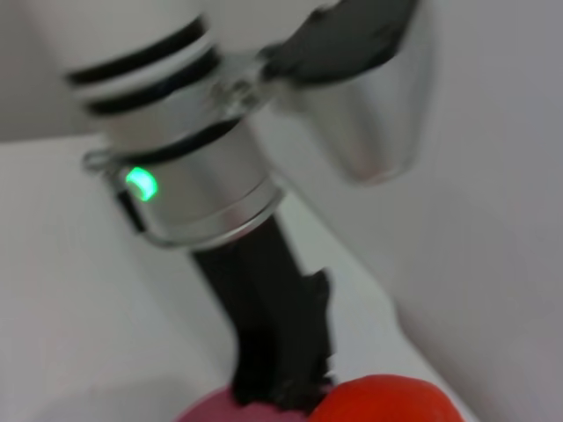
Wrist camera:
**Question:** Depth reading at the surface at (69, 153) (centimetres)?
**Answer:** 64.5 cm

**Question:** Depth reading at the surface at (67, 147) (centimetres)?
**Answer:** 65.4 cm

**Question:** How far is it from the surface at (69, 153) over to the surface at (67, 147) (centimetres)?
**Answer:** 1.4 cm

